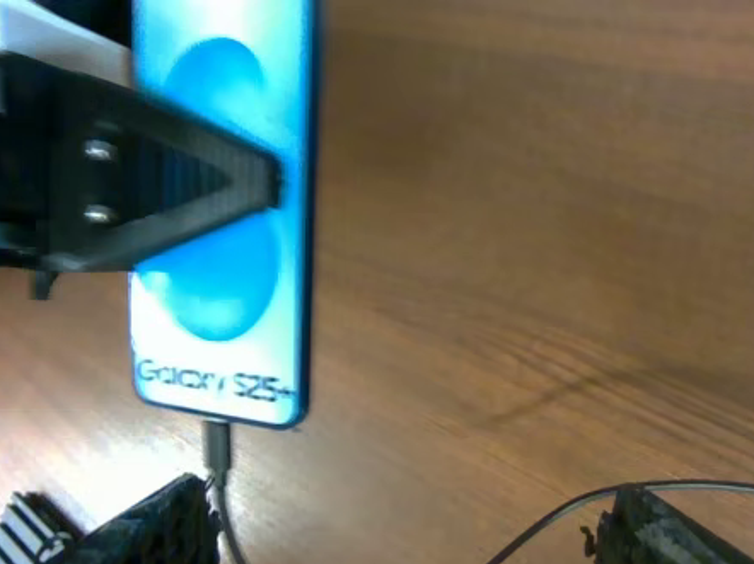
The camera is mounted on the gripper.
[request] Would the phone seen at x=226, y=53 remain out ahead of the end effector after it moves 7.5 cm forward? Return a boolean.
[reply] True
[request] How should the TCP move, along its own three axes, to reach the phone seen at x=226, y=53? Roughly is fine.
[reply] 6 cm to the left, 7 cm up, 13 cm forward
